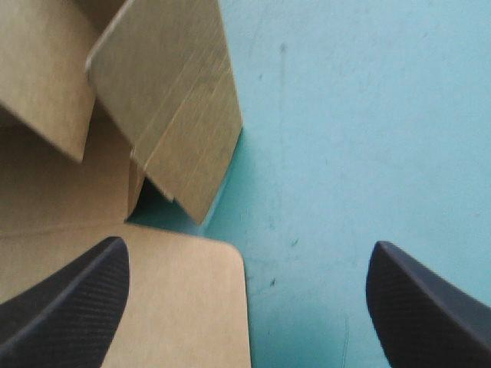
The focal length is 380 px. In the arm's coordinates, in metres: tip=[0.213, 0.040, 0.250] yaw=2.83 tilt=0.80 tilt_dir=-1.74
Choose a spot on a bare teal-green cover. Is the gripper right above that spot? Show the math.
Bare teal-green cover: at (361, 138)
Spot straight below the gripper: (277, 308)
Gap right in the picture ≈ 0.074 m
Gap up in the picture ≈ 0.136 m
Picture right, in the arm's axes = (cos(yaw), sin(yaw)) = (cos(2.83), sin(2.83)) = (-0.952, 0.307)
Picture up, in the arm's axes = (-sin(yaw), cos(yaw)) = (-0.307, -0.952)
Move = gap right × picture right + gap up × picture up = 0.074 × (-0.952, 0.307) + 0.136 × (-0.307, -0.952) = (-0.112, -0.107) m
Target = tip + move = (0.213, 0.040) + (-0.112, -0.107) = (0.101, -0.067) m
Length of the move = √((-0.112)² + (-0.107)²) = 0.155 m
Lined up (within 0.02 m)? 0.155 ≥ 0.02, so no
